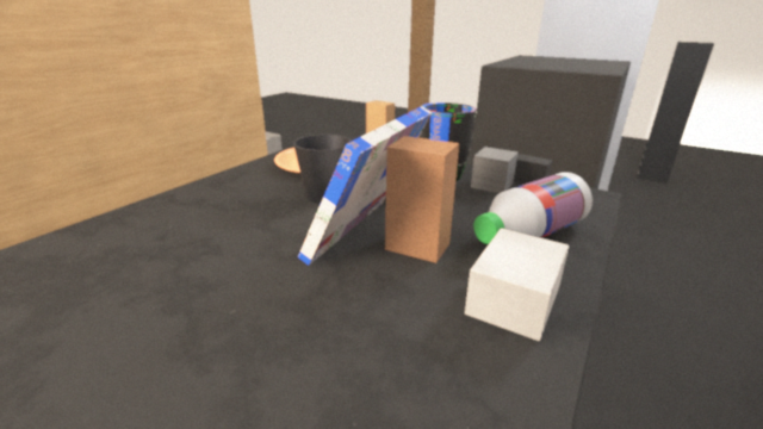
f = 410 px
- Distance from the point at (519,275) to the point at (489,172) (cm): 28.4
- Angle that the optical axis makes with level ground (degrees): 26
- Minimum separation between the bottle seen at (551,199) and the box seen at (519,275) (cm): 1.2
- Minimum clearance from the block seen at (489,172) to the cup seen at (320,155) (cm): 17.7
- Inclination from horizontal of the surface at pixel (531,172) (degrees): 90
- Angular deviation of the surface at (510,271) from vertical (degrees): 90
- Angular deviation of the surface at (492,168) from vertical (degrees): 0
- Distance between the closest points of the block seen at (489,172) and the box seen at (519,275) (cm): 19.7
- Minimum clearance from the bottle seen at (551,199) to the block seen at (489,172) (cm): 6.5
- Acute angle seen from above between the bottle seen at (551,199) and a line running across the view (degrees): 35
